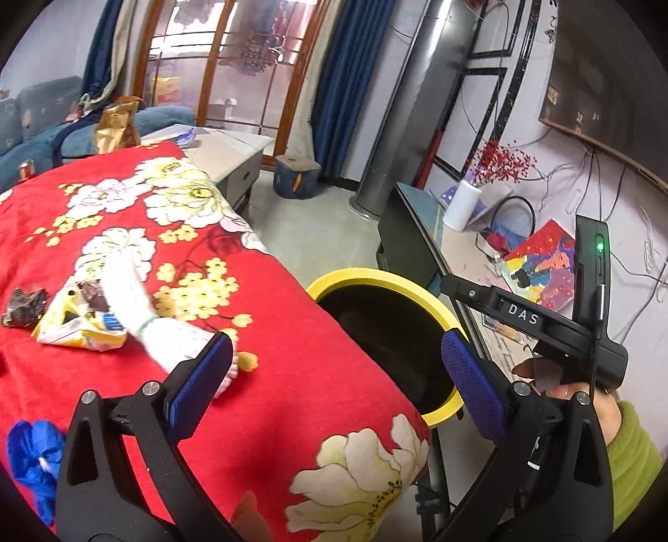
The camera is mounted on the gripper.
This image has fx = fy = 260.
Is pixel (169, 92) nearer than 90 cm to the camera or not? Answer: No
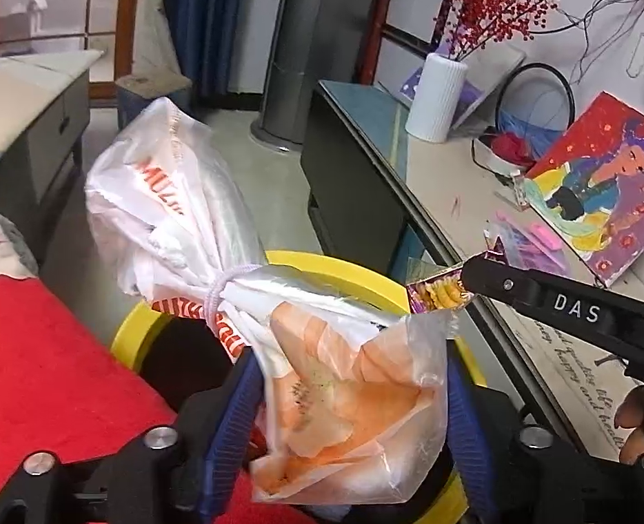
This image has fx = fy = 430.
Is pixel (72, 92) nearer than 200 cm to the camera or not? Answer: Yes
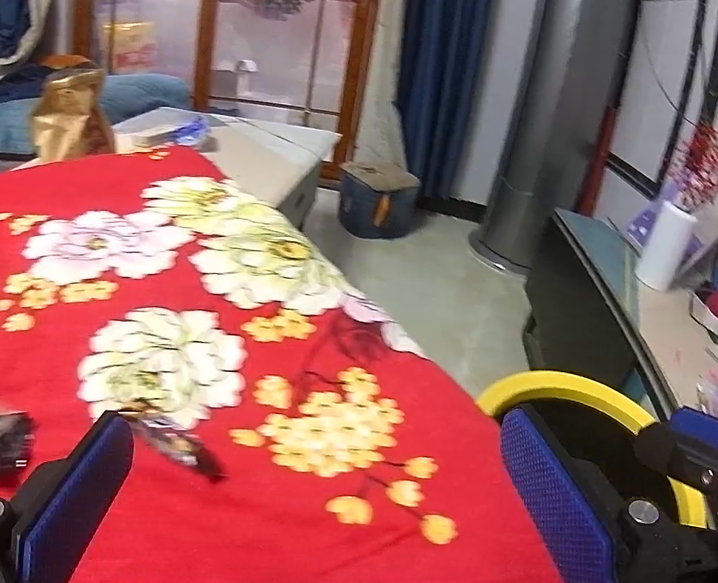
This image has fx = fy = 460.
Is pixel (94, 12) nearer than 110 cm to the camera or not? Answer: No
